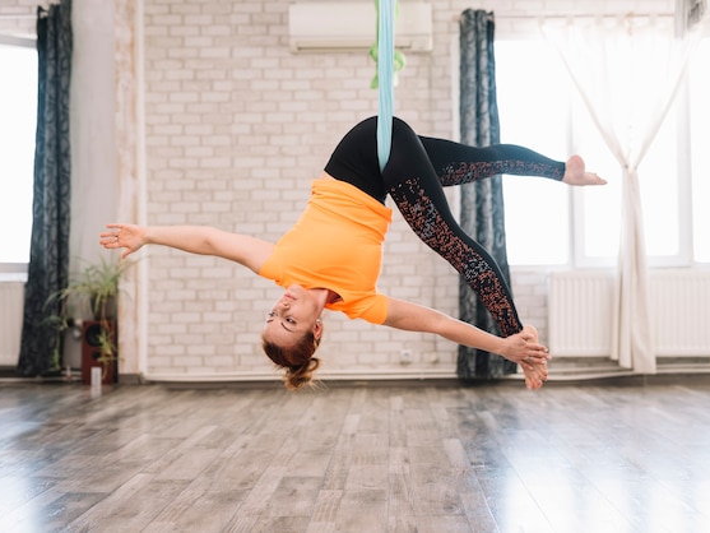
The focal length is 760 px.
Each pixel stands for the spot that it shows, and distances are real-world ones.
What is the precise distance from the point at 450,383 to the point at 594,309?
4.17 feet

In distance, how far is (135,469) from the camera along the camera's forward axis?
336cm

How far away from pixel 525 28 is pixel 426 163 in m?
3.82

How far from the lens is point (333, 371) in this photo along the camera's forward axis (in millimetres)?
6050

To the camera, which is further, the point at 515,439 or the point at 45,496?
the point at 515,439

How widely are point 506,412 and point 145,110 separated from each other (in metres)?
3.72

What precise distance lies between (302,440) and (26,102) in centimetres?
421

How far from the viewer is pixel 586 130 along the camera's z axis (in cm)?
615

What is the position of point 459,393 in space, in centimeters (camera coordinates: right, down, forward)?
(78, 94, 565)

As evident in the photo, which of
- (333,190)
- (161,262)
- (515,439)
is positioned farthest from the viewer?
(161,262)

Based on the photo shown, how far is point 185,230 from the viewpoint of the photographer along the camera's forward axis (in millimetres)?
2908

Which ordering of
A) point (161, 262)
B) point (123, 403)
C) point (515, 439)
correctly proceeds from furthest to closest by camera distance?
point (161, 262), point (123, 403), point (515, 439)

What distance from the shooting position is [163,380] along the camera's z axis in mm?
6163

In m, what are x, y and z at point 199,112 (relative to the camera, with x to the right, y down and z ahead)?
(-1.26, -1.24, 6.18)

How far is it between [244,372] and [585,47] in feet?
12.3

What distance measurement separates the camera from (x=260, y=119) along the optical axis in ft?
20.2

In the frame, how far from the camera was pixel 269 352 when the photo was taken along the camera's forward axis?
2894 millimetres

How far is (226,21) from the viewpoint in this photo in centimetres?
616

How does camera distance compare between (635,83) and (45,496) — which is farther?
(635,83)

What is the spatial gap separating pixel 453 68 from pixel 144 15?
2532 millimetres

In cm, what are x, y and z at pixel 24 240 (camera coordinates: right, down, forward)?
(-279, -22, 647)

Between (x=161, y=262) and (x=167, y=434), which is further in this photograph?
(x=161, y=262)

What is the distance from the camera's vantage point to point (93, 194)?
6.36m
